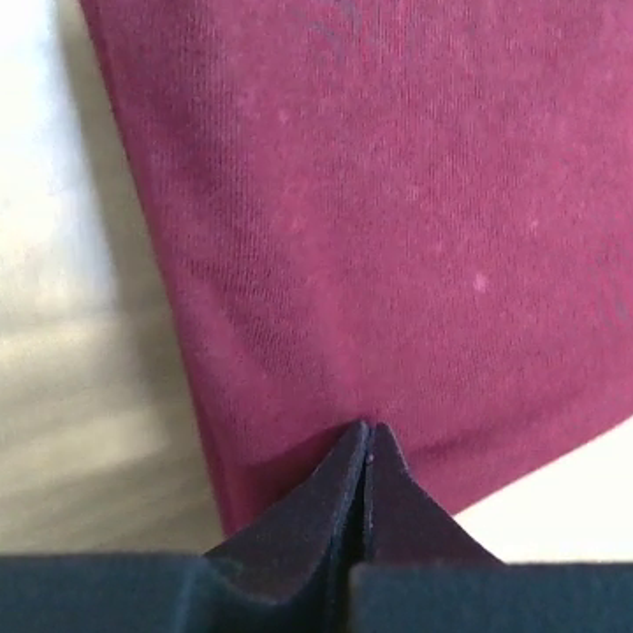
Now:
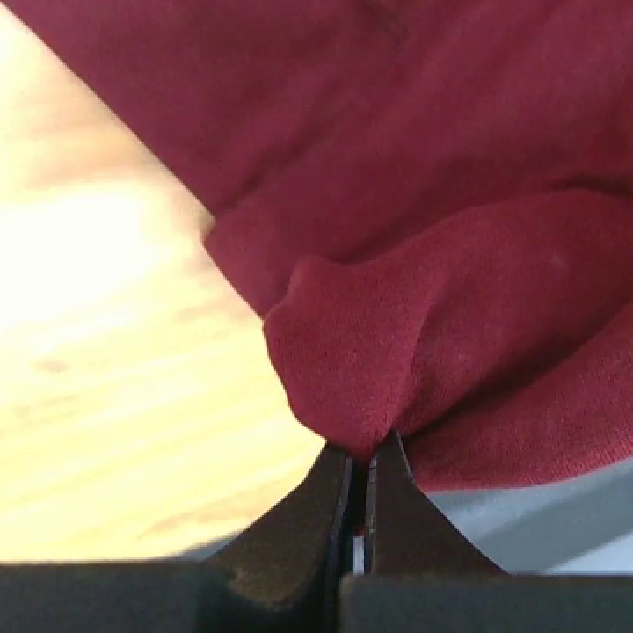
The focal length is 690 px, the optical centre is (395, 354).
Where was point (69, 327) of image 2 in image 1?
out of view
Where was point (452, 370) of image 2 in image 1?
moved
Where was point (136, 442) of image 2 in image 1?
out of view
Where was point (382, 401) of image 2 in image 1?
moved
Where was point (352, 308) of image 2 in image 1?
moved
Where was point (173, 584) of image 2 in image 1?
on the gripper
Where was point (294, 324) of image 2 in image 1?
moved
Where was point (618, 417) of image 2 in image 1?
moved
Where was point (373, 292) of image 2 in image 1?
moved
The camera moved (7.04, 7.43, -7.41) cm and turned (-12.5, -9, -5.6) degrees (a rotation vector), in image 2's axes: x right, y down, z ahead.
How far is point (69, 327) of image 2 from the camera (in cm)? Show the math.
Same point in image 1: out of view, so can't triangulate
Depth by eye: about 24.7 cm
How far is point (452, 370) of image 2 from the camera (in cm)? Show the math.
Same point in image 1: it moved, so can't triangulate
Depth by eye: about 14.4 cm
